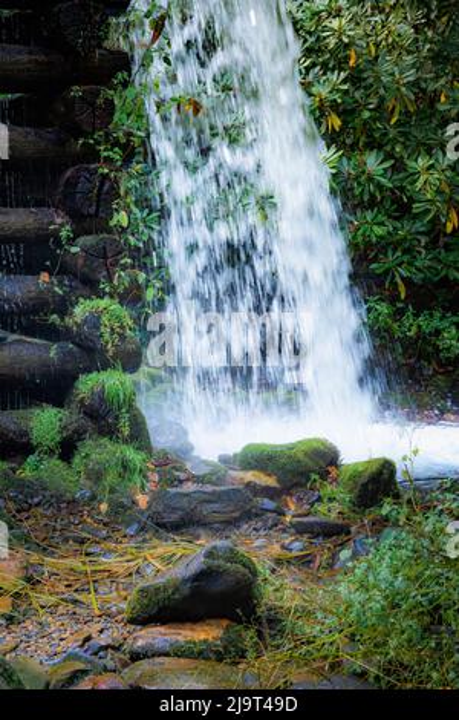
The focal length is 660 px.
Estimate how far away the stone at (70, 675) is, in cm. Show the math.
Endpoints: (48, 679), (90, 668)
Physical size ≈ 18.4 cm
Size in pixels = √((90 − 48)² + (679 − 668)²) = 43 px
Depth = focal length × physical size / size in pixels = 660 × 18.4 / 43 = 282.4 cm
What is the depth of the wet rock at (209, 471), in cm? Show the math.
Endpoints: (187, 466), (227, 475)
Physical size ≈ 33.6 cm
Size in pixels = √((227 − 187)² + (475 − 466)²) = 41 px
Depth = focal length × physical size / size in pixels = 660 × 33.6 / 41 = 540.9 cm
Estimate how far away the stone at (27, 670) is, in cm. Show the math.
Endpoints: (22, 656), (41, 689)
Physical size ≈ 16.2 cm
Size in pixels = √((41 − 22)² + (689 − 656)²) = 38 px
Depth = focal length × physical size / size in pixels = 660 × 16.2 / 38 = 281.4 cm
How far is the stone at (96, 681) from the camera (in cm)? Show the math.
Endpoints: (72, 687), (127, 687)
Physical size ≈ 22.5 cm
Size in pixels = 127 − 72 = 55 px
Depth = focal length × physical size / size in pixels = 660 × 22.5 / 55 = 270.0 cm
